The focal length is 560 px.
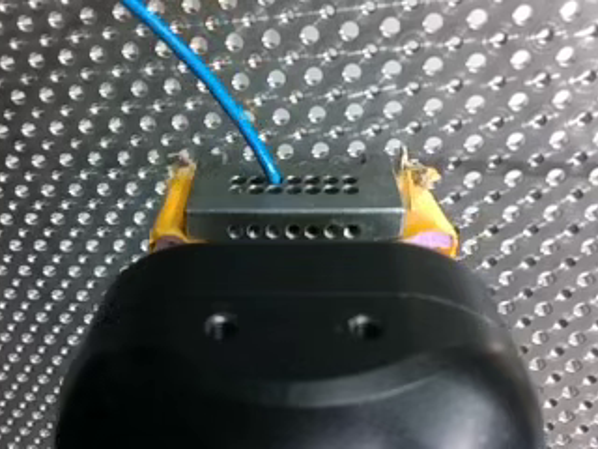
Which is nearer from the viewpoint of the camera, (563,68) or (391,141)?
(563,68)

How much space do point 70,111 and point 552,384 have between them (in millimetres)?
338

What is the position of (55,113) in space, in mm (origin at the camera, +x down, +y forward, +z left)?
(-67, 333, 147)

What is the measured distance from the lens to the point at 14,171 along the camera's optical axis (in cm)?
35.7

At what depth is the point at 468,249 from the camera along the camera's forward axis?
32.3 centimetres

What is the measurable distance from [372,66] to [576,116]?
102 millimetres

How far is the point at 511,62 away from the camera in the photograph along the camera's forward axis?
0.276m

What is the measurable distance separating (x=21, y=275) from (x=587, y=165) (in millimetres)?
368

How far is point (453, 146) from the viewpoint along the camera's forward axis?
29.9 cm

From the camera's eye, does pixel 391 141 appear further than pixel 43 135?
No

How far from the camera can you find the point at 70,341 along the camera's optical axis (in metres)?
0.418

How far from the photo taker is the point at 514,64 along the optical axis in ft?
0.911

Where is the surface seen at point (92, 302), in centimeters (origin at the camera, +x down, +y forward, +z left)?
(5.6, 39.6, 14.8)

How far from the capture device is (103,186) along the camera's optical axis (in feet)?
1.153

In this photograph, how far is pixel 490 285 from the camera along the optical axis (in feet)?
1.087

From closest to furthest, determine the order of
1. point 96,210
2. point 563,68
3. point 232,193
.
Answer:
point 232,193 < point 563,68 < point 96,210

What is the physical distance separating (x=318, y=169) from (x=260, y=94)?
185 millimetres

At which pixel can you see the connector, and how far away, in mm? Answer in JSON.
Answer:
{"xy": [292, 223], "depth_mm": 119}
